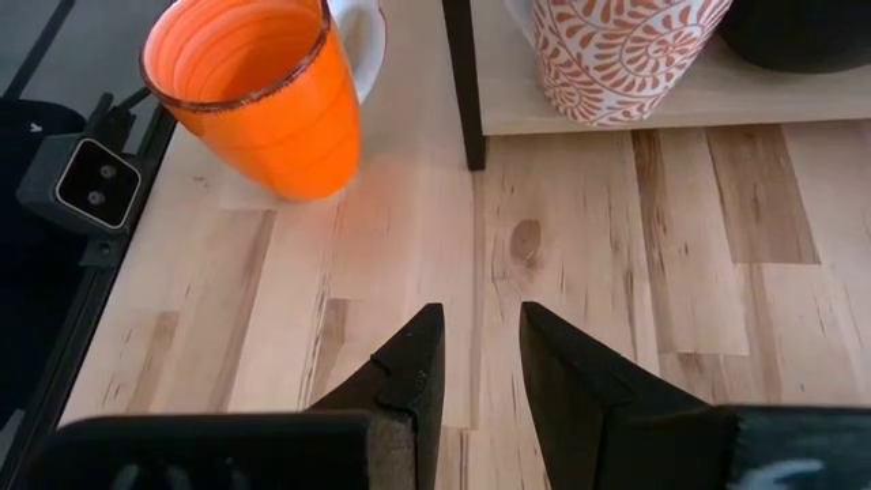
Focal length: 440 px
Work out how much the end effector should move sideways and vertically to point at the black frame leg located at (457, 36). 0.006 meters left; 0.071 meters up
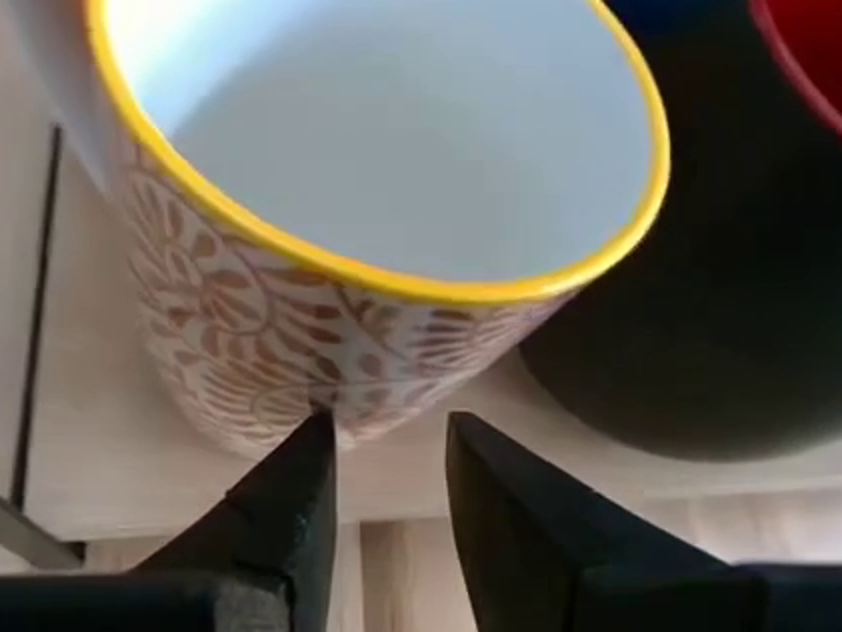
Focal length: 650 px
Work out how much the end effector should move sideways and vertically to point at the patterned mug located at (371, 135). 0.004 meters left; 0.047 meters up
